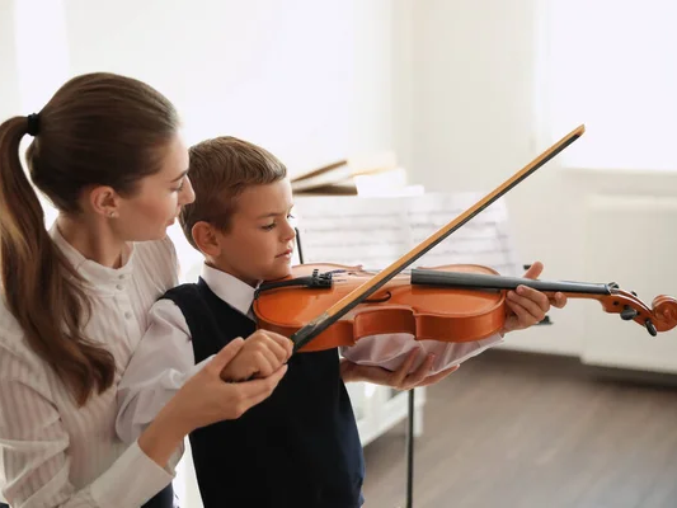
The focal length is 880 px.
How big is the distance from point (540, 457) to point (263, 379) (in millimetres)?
2087

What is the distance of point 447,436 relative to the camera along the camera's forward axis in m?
3.11

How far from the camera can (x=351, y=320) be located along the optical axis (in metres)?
1.33

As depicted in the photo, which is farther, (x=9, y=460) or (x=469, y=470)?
(x=469, y=470)

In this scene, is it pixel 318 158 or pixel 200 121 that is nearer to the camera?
pixel 200 121

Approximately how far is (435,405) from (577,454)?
61 cm

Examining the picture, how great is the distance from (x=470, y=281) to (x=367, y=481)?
145 cm

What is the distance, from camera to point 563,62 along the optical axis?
11.5 ft

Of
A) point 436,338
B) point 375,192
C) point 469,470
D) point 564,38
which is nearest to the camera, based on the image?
point 436,338

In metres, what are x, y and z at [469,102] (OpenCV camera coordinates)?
(0.55, -0.64, 3.72)

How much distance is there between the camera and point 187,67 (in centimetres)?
224

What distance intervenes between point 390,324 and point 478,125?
2.43 metres

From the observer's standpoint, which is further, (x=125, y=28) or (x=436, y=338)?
(x=125, y=28)

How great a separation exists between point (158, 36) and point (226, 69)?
31 cm

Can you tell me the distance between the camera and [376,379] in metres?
1.51

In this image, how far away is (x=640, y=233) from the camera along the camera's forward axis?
11.3ft

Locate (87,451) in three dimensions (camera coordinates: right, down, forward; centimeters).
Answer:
(-34, 27, 118)

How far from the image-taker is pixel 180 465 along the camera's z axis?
2169 mm

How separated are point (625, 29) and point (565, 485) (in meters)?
1.75

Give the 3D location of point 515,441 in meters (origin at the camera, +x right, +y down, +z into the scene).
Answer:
(0.61, 0.65, 3.05)

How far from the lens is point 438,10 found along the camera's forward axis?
371 centimetres

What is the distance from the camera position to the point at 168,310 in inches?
50.6

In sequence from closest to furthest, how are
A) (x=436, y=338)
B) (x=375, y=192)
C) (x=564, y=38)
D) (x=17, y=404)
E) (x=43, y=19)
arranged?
(x=17, y=404), (x=436, y=338), (x=43, y=19), (x=375, y=192), (x=564, y=38)
